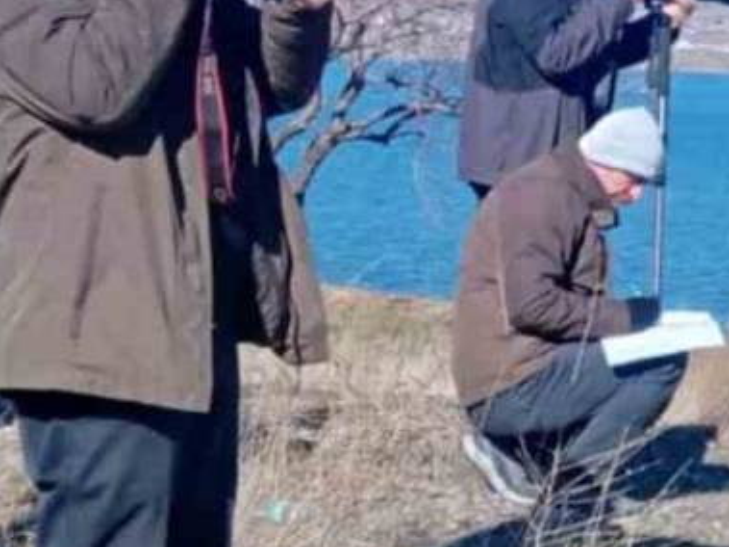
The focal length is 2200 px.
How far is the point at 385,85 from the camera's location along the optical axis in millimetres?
18718

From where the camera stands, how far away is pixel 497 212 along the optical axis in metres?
6.47

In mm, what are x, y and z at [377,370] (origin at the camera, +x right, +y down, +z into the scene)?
(64, 443, 10085)

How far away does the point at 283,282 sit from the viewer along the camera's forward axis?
13.1 ft

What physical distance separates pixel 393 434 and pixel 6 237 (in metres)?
4.54

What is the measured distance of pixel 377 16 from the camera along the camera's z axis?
16.1 metres

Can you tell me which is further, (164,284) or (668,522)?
(668,522)

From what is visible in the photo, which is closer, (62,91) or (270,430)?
(62,91)

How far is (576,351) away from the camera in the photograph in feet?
21.3

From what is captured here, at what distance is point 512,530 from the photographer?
6.78 metres

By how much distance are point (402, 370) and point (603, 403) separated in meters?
3.79

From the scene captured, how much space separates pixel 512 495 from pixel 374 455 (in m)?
0.89

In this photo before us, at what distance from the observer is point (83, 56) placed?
11.6 feet

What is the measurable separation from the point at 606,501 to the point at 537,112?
4.25ft

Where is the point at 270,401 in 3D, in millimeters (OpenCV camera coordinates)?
(-368, 508, 8848)

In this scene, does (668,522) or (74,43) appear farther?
(668,522)

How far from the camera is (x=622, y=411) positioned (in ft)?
21.4

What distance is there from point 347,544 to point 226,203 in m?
2.77

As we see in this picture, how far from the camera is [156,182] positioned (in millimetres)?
3655

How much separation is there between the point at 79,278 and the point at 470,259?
301 cm

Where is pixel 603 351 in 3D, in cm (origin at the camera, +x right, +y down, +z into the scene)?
(70, 23, 648)
